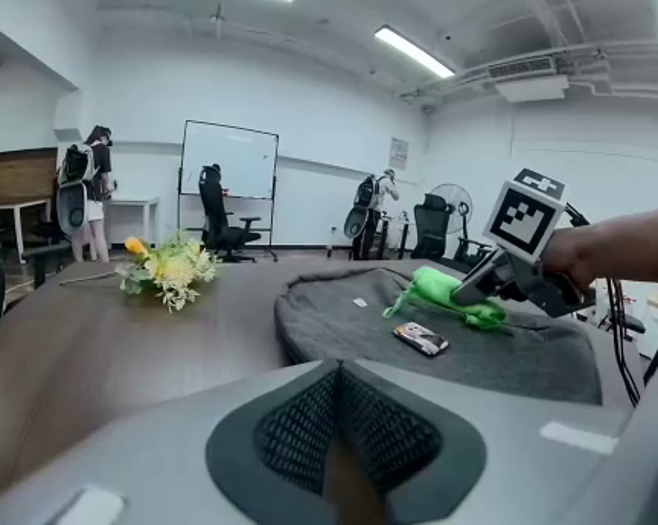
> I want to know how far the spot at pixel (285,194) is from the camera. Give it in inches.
130.4 inches
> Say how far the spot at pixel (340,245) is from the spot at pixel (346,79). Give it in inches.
110.4 inches
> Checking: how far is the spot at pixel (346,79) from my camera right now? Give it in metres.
3.062 metres
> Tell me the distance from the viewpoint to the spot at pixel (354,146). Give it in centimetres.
350.2 centimetres
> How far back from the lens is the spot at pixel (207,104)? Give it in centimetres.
244.5 centimetres
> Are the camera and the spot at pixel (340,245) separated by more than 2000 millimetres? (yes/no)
Yes
